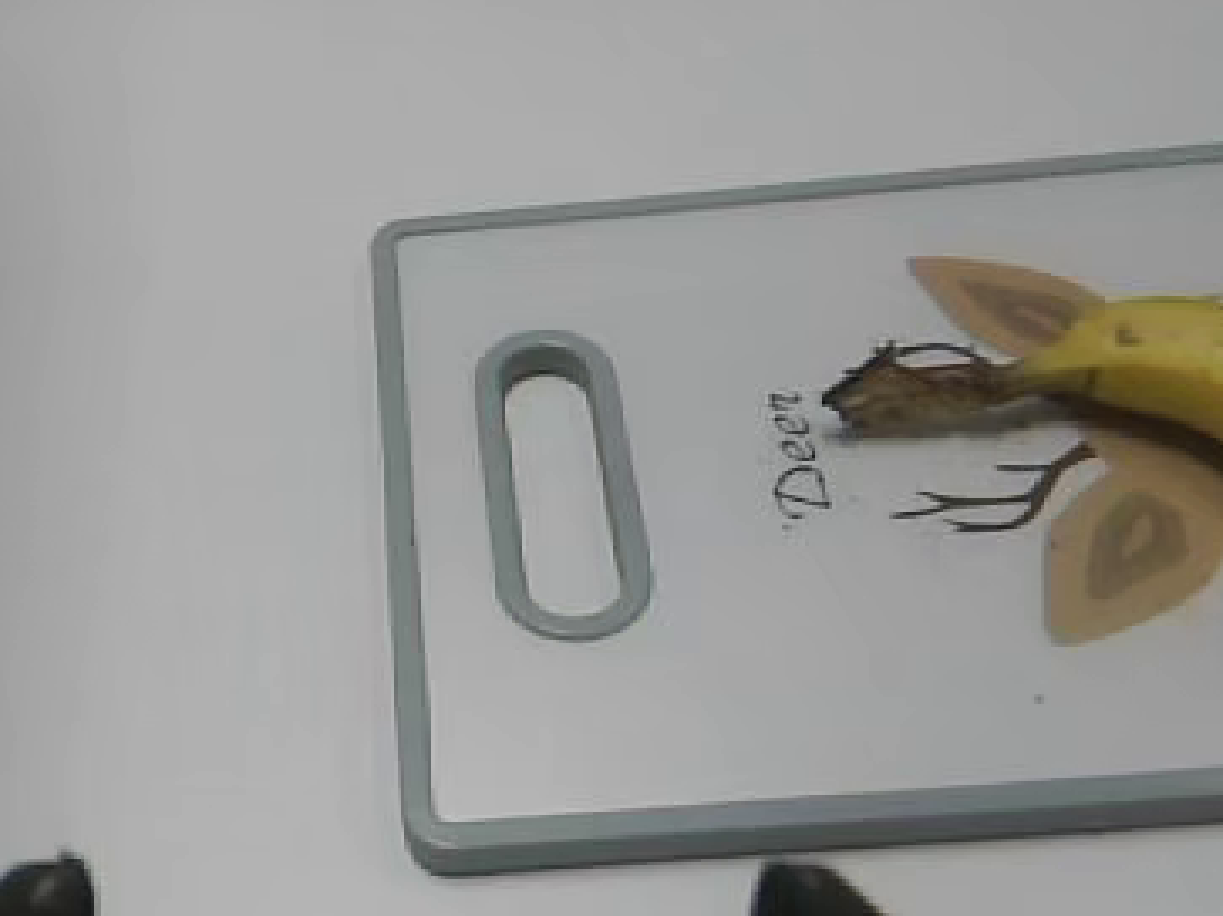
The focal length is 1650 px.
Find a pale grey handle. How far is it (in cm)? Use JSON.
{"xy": [530, 355], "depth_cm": 48.2}
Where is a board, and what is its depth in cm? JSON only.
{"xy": [806, 665], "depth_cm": 40.5}
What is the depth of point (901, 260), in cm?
49.5
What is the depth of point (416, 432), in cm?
46.7
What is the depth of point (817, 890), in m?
0.113
